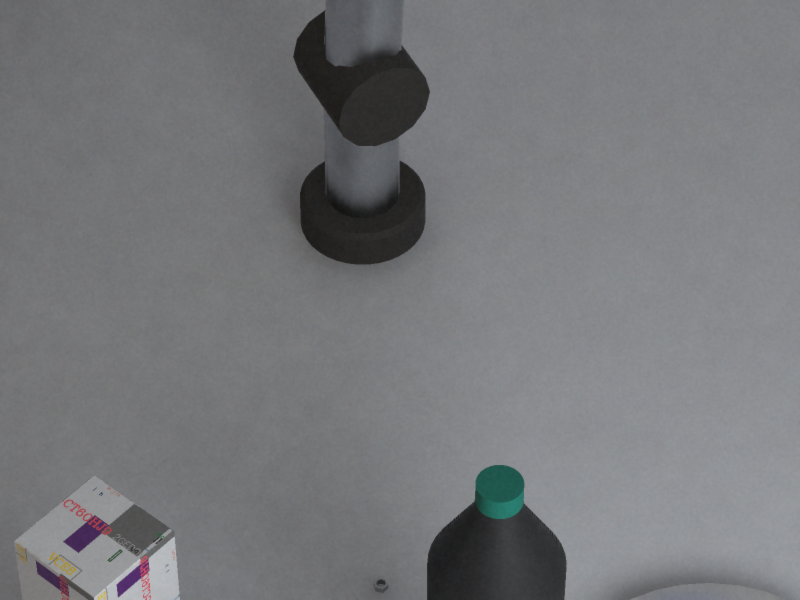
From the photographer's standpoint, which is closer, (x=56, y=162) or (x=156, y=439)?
(x=156, y=439)

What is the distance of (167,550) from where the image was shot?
2.014 meters

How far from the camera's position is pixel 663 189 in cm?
251.2

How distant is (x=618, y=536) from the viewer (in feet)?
7.436

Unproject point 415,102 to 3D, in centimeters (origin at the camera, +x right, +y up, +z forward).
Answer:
(1.2, 15.0, 235.4)

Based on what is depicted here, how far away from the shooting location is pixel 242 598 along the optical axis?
2.228 metres

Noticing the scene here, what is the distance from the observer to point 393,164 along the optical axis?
2417mm

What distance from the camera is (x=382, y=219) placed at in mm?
2439

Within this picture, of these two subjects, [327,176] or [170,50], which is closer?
[327,176]

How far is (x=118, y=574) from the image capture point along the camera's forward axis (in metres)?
1.983

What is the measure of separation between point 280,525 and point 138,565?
29.1 centimetres

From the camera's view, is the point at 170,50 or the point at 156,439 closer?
the point at 156,439

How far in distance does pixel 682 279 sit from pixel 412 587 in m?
0.373

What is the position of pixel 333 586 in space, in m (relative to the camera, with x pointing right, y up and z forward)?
(-0.048, -0.207, 2.235)

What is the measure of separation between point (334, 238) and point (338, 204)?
27 mm

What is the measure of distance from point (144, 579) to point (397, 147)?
1.737 feet

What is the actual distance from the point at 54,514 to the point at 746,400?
0.598 meters

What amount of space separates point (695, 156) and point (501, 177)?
0.161 meters

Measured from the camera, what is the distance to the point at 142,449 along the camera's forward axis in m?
2.323

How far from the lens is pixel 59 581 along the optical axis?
1990mm

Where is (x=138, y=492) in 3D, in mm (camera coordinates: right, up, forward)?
(-194, -142, 2295)
